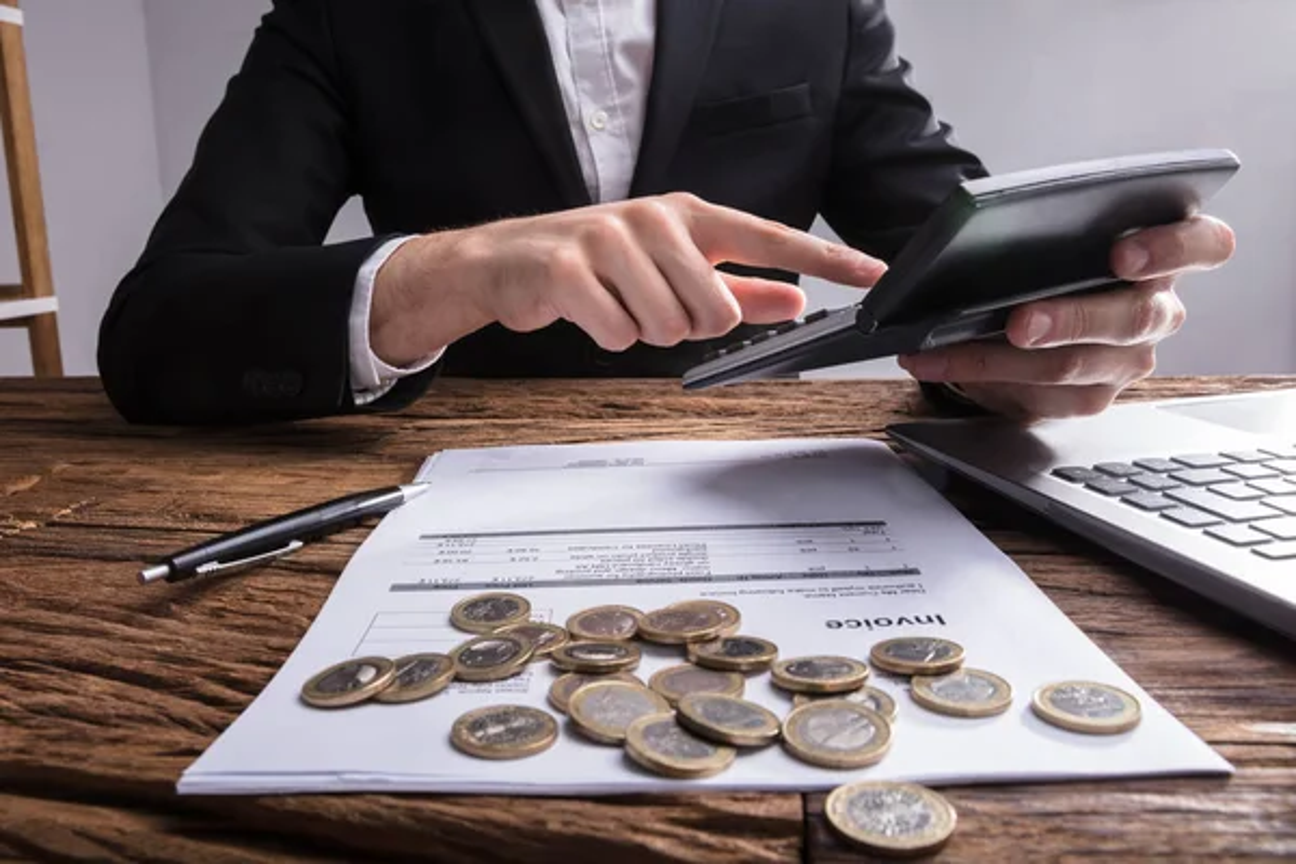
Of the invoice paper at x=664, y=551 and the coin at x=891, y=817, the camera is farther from the invoice paper.
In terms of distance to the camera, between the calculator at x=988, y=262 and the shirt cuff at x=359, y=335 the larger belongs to the shirt cuff.
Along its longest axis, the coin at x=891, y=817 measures 26 millimeters.
